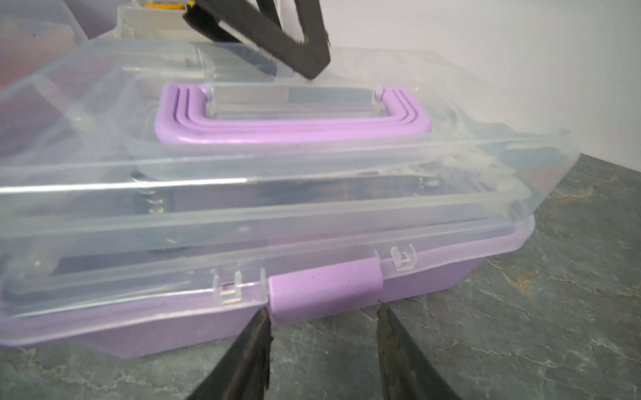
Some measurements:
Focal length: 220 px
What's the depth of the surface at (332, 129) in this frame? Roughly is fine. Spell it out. One hundred millimetres.
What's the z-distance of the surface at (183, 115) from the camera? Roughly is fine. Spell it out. Ninety-one millimetres.
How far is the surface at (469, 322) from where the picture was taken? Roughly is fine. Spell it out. One hundred sixty-nine millimetres.
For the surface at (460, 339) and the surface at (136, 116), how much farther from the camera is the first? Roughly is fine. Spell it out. Fifty-eight millimetres.
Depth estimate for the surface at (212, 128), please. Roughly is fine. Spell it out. Ninety millimetres.
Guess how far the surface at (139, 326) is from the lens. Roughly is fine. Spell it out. Ninety-one millimetres.
